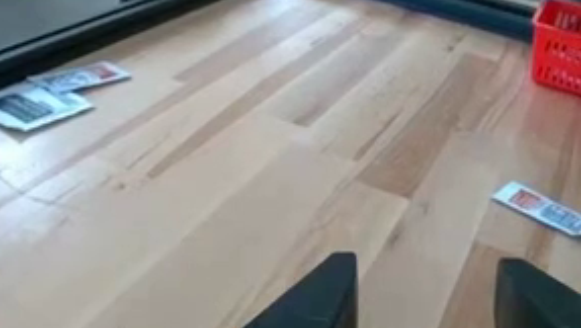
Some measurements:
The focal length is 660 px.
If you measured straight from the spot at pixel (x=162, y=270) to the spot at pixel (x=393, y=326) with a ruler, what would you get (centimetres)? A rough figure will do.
Estimated: 11 cm.
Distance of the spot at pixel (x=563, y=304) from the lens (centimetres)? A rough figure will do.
Maybe 8 cm.
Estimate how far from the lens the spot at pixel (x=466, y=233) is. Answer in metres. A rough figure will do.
Close to 0.37 m.
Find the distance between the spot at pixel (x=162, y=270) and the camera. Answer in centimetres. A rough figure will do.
Around 33 cm.
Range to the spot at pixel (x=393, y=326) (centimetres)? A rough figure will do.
30 cm, roughly.
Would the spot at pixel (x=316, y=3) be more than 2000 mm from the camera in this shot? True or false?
false
